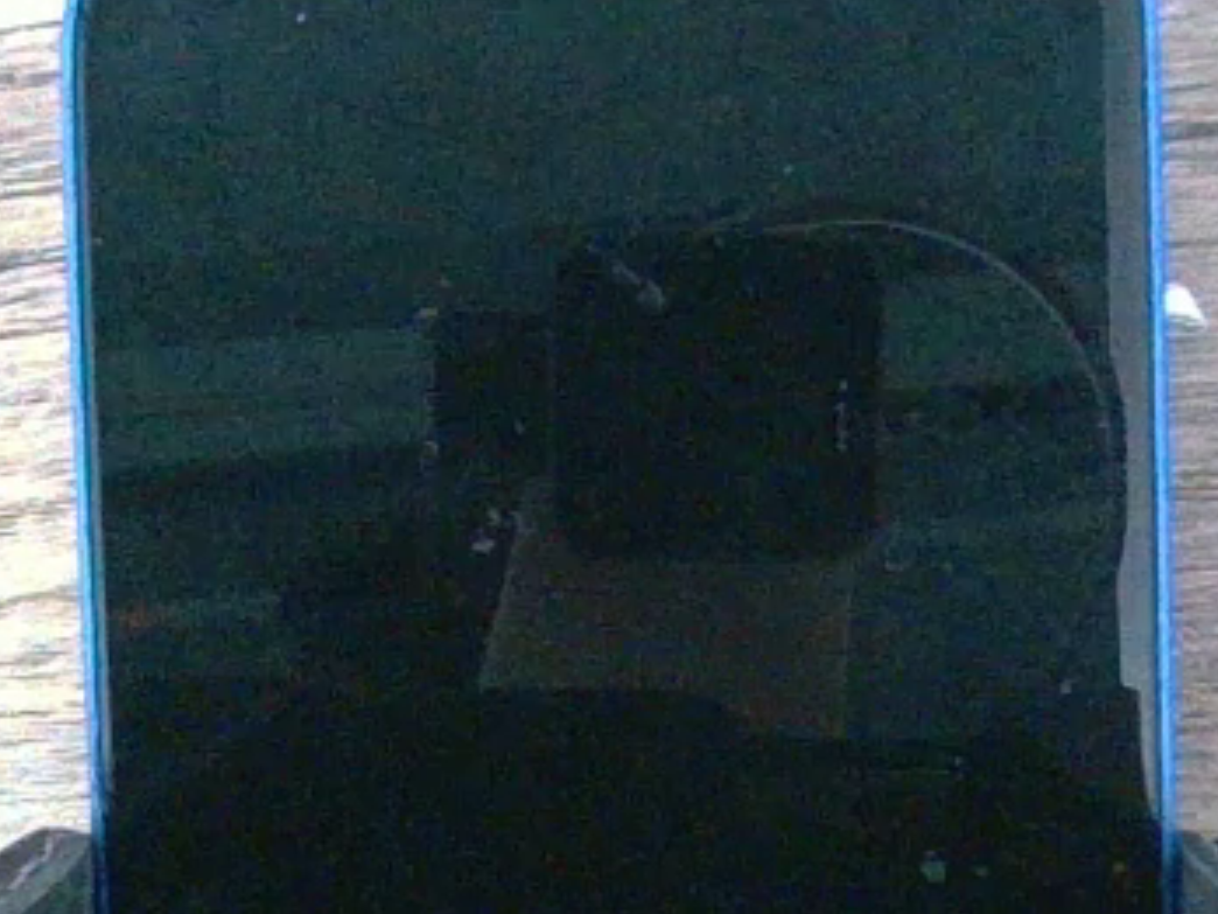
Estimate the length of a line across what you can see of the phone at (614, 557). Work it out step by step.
Physical size ≈ 7.0 cm
Opposite edges: (84, 569), (1165, 545)
Apparent size = √((1165 − 84)² + (569 − 545)²) = 1081 px
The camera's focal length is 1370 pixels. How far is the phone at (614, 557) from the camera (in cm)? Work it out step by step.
Depth = focal length × physical size / apparent size = 1370 × 7.0 / 1081 = 8.9 cm
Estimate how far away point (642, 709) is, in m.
0.088
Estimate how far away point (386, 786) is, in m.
0.088
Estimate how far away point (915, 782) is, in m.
0.087
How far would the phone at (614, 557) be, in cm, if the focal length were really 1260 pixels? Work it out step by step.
Depth = focal length × physical size / apparent size = 1260 × 7.0 / 1081 = 8.2 cm
